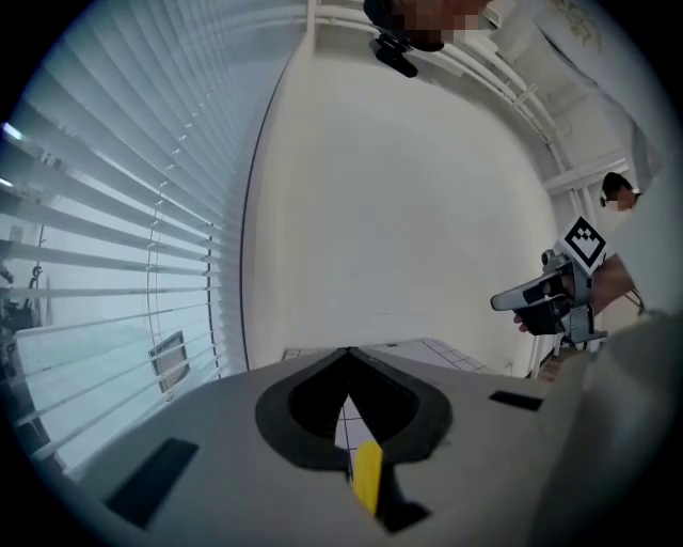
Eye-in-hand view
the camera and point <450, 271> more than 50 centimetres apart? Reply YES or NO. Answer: YES
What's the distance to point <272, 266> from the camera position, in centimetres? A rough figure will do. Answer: 45 centimetres
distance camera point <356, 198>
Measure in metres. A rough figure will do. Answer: 0.59 metres
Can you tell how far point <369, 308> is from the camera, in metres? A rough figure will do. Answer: 0.59 metres
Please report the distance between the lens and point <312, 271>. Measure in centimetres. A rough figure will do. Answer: 57 centimetres
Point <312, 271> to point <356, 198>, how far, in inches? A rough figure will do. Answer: 13 inches
